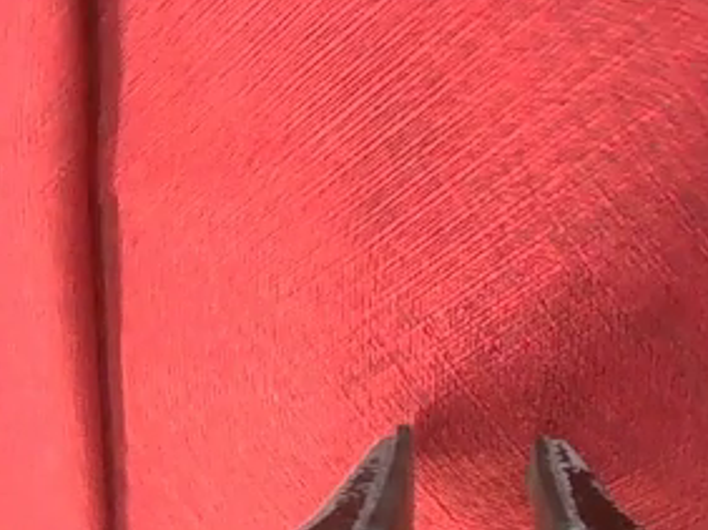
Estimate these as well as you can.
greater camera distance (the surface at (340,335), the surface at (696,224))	surface at (340,335)
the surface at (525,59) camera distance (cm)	13.4
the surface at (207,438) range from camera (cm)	16.8
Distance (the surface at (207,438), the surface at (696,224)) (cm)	8.8
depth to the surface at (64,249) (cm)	16.8
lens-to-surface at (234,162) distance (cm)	15.4
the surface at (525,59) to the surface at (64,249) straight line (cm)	8.2
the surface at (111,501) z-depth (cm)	17.9
